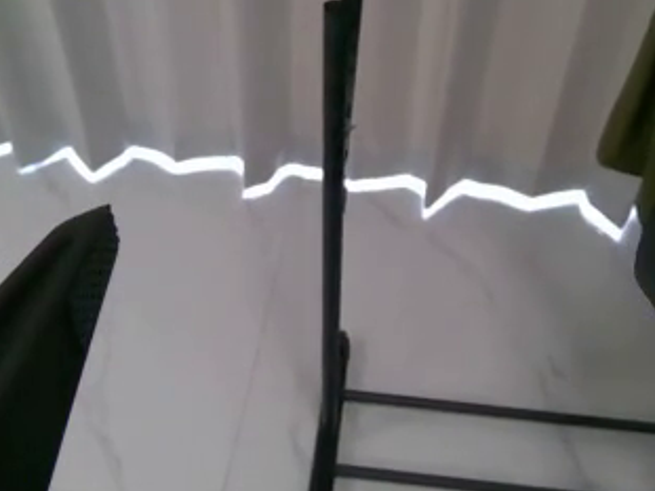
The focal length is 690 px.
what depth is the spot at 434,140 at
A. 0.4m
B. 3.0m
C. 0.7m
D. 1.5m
D

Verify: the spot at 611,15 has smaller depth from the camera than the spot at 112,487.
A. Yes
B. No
B

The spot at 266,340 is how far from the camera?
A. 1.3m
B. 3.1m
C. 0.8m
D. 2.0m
A

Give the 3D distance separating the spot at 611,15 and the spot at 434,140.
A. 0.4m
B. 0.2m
A

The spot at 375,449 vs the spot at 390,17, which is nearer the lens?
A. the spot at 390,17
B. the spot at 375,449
B

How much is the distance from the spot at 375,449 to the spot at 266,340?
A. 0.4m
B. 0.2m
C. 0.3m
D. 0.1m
C

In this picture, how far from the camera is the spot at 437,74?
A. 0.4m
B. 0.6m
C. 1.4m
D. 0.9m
C

